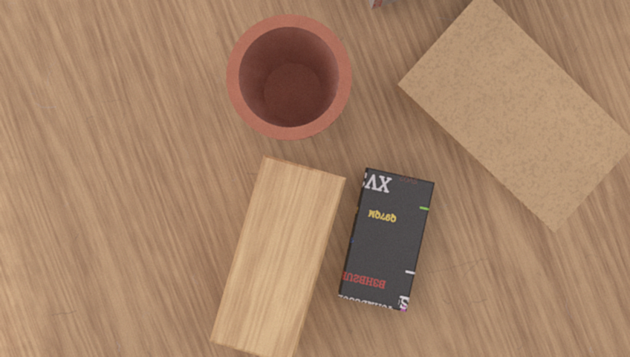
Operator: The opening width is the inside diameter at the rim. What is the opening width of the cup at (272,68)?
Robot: 3.9 cm.
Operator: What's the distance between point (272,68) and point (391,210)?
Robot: 8.3 cm.
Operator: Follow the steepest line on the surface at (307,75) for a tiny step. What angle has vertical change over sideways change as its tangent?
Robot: 0 degrees.
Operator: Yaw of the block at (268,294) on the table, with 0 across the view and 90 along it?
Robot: 74 degrees.
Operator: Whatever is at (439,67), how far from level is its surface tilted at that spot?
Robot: 8 degrees.
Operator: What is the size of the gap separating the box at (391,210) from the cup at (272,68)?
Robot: 2.8 cm.
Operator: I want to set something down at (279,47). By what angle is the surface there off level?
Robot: 81 degrees.
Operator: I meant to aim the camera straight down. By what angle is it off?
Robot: 0 degrees.
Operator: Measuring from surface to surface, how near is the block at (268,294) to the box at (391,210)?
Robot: 0.9 cm.
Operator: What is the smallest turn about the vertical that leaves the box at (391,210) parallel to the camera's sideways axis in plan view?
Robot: 77 degrees.
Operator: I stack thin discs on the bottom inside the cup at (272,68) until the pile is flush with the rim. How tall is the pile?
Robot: 4.8 cm.
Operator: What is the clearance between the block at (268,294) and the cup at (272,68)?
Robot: 0.8 cm.
